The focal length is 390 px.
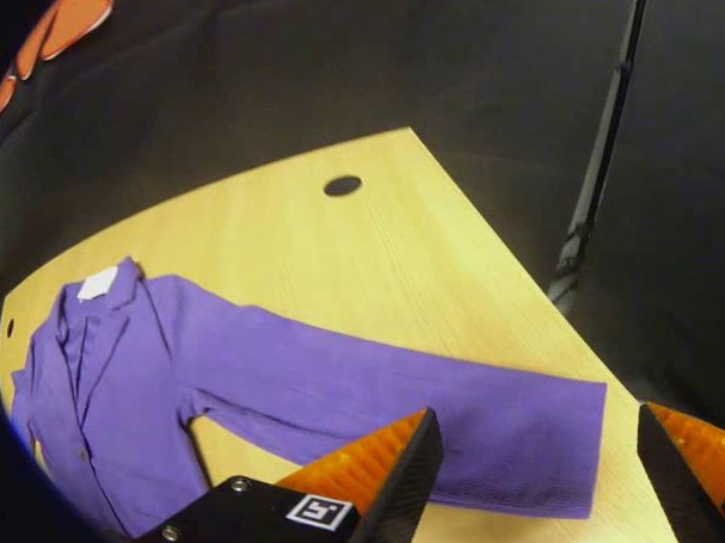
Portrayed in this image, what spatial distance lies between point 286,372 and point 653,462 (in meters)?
0.28

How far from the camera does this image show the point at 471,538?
0.18 metres

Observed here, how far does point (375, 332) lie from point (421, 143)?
1.281ft

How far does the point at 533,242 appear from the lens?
797 millimetres

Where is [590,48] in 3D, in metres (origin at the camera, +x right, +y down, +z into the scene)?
(0.312, -0.403, 0.424)

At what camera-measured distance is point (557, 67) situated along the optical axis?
46.6 cm

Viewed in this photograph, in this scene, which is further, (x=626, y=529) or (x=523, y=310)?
(x=523, y=310)

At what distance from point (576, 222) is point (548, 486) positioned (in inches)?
27.60

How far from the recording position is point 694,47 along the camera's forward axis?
0.31 m

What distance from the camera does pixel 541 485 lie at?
19.4cm

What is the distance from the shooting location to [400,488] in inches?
3.94

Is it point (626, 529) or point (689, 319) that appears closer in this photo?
point (626, 529)

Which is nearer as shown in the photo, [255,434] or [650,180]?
[255,434]

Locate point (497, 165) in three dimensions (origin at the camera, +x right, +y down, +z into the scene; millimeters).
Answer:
(238, -223, 650)

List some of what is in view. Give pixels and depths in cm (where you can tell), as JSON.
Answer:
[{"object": "light wooden worktop", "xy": [355, 255], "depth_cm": 41.1}, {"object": "purple long-sleeved shirt", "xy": [116, 374]}]

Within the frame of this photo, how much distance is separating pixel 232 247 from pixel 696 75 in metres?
0.71

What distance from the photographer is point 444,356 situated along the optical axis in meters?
0.30

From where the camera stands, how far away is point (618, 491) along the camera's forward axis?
171 millimetres
